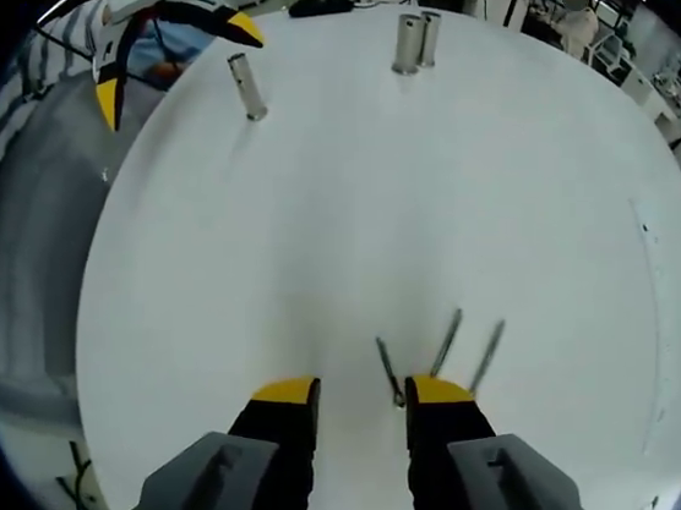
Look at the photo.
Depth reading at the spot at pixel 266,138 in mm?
Approximately 181 mm
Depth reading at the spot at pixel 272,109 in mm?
Approximately 194 mm
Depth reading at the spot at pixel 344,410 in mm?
Approximately 115 mm
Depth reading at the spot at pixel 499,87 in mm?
Approximately 197 mm
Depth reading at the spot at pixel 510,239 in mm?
Approximately 139 mm
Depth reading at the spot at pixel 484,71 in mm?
Approximately 209 mm
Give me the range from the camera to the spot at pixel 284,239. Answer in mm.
Approximately 149 mm
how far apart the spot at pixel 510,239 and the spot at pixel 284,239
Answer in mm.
Approximately 139 mm
